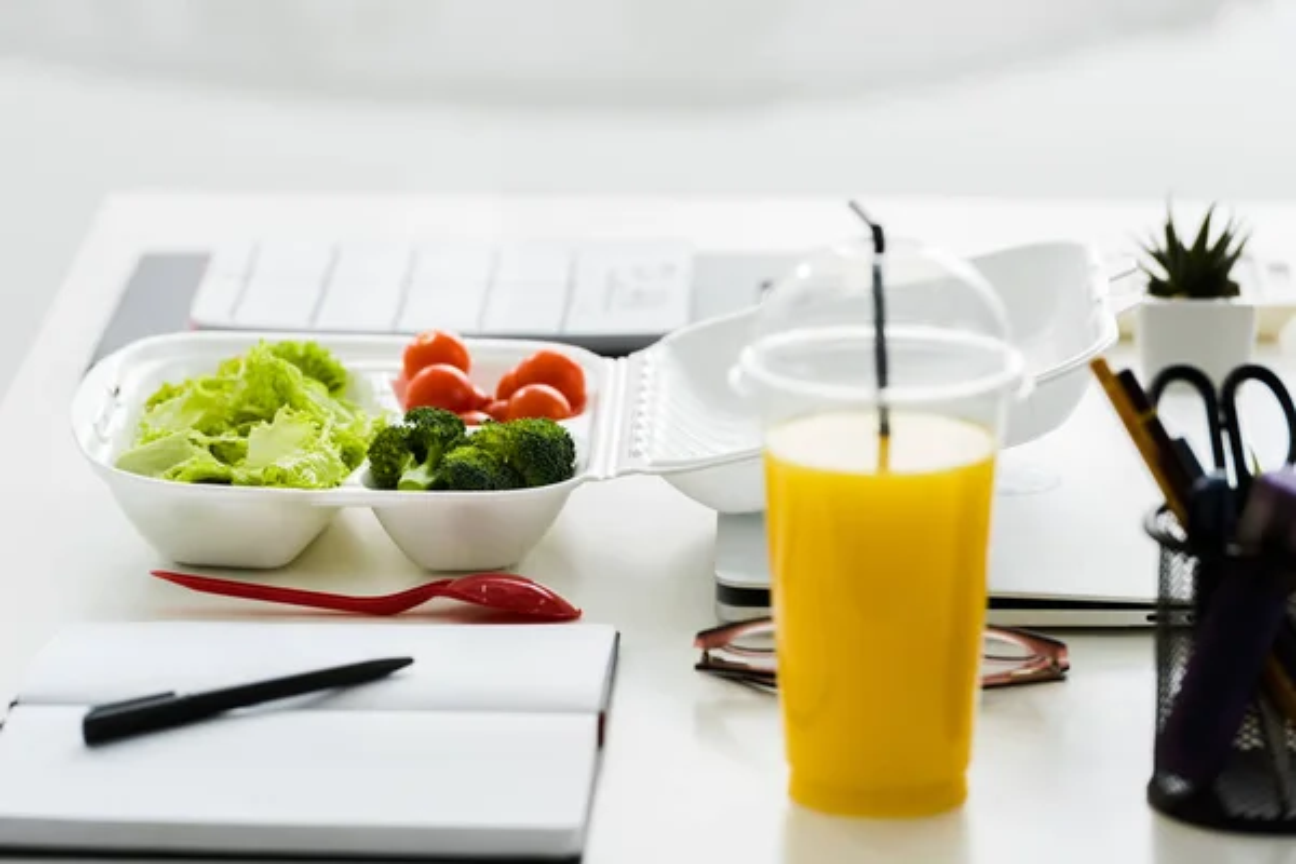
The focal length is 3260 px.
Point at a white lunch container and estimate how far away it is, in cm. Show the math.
Pixel: (608, 433)
Edges: (115, 493), (1109, 338)
Apparent span = √((1109 - 115)² + (493 - 338)²) = 1006 px
Actual span ≈ 39.5 cm
Distance from the camera = focal length × actual span / apparent span = 3260 × 39.5 / 1006 = 128.0 cm
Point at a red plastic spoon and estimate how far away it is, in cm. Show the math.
Pixel: (402, 601)
Edges: (152, 571), (579, 610)
Apparent span = √((579 - 152)² + (610 - 571)²) = 429 px
Actual span ≈ 15.6 cm
Distance from the camera = focal length × actual span / apparent span = 3260 × 15.6 / 429 = 118.5 cm
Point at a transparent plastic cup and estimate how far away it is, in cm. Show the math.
Pixel: (878, 515)
Edges: (878, 813), (891, 247)
Apparent span = √((891 - 878)² + (813 - 247)²) = 566 px
Actual span ≈ 17.8 cm
Distance from the camera = focal length × actual span / apparent span = 3260 × 17.8 / 566 = 102.5 cm
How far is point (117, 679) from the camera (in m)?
1.114
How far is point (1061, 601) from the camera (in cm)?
117.5
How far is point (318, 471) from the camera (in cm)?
122.9
